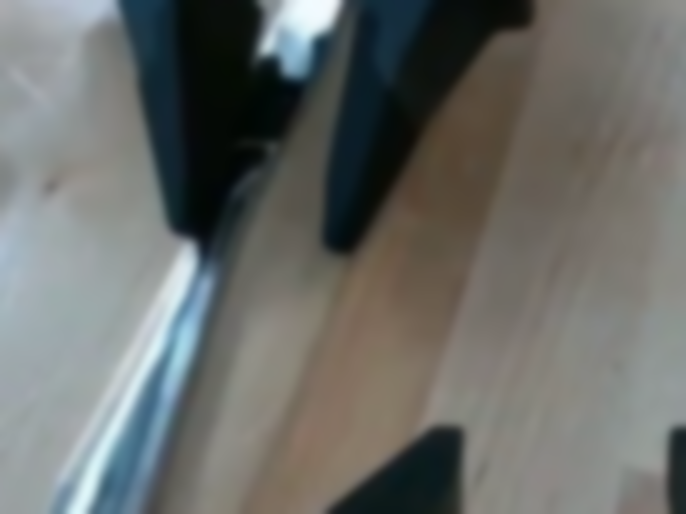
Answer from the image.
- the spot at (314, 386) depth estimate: 19 centimeters
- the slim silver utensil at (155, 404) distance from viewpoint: 19 centimeters
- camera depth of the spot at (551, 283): 19 centimeters
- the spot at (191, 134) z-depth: 21 centimeters
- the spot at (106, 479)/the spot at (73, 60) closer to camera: The spot at (106, 479)
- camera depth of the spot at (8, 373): 20 centimeters
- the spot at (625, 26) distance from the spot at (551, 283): 9 centimeters
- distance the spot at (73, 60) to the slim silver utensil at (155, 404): 12 centimeters
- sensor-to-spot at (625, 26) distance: 24 centimeters
